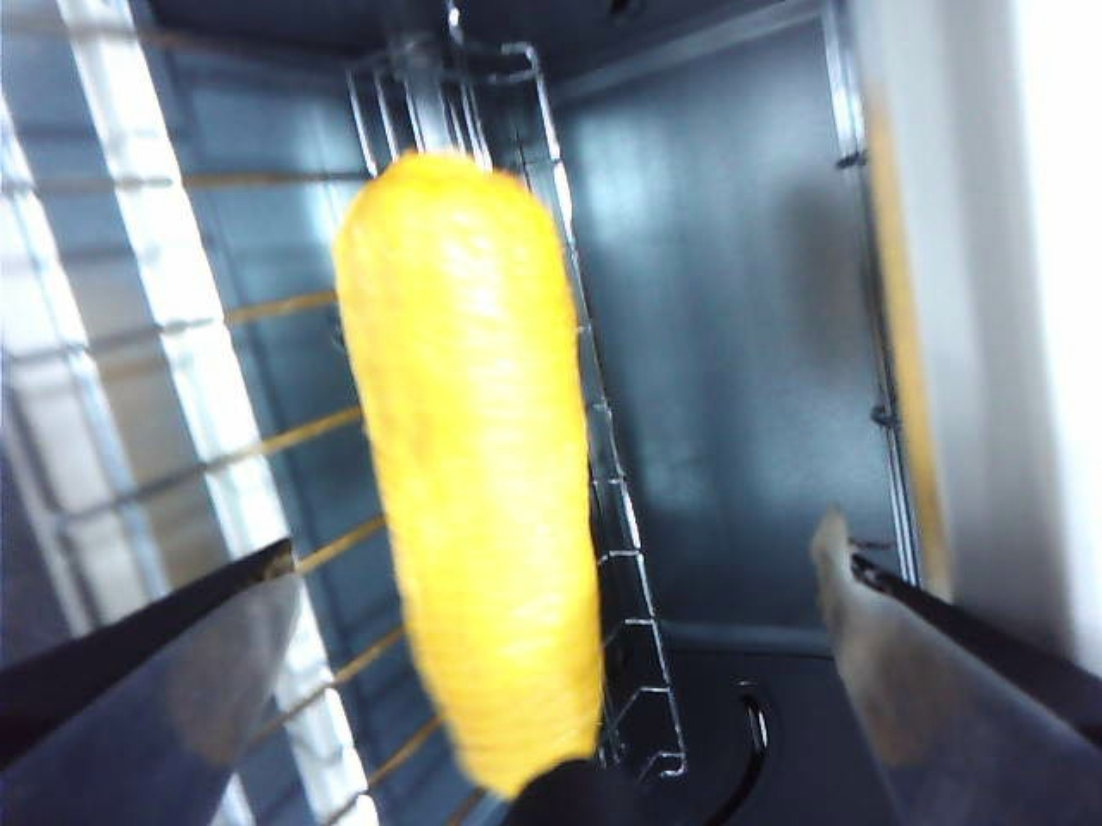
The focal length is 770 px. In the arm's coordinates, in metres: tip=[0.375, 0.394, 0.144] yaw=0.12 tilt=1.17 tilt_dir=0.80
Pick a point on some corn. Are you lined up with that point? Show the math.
Corn: pixel (474, 484)
Spot straight below the gripper: (563, 560)
Offset right in the image ≈ -0.016 m
Offset up in the image ≈ 0.012 m
Image right, in the arm's axes = (cos(yaw), sin(yaw)) = (cos(0.12), sin(0.12)) = (0.993, 0.120)
Image up, in the arm's axes = (-sin(yaw), cos(yaw)) = (-0.120, 0.993)
Move = offset right × image right + offset up × image up = -0.016 × (0.993, 0.120) + 0.012 × (-0.120, 0.993) = (-0.017, 0.010) m
Target = tip + move = (0.375, 0.394) + (-0.017, 0.010) = (0.358, 0.404) m
Length of the move = √((-0.017)² + 0.010²) = 0.01972 m
Lined up (within 0.02 m)? 0.01972 < 0.02, so yes
